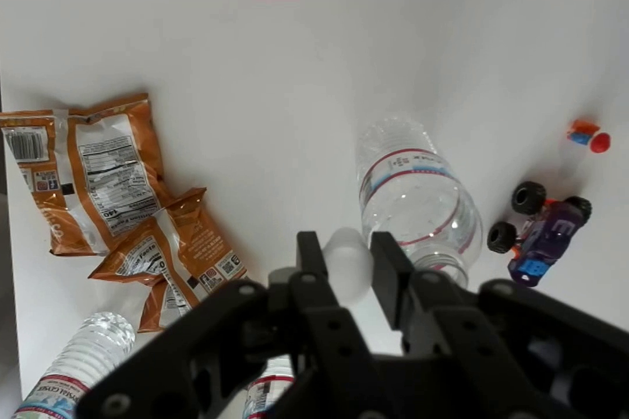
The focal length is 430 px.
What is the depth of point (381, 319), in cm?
44.1
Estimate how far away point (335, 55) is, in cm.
33.2
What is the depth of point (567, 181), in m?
0.352
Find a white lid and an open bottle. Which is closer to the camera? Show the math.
White lid: pixel (347, 267), depth ≈ 16.7 cm
Open bottle: pixel (406, 187), depth ≈ 22.4 cm
Compare the depths: 16.7 < 22.4
Closer to the camera: white lid
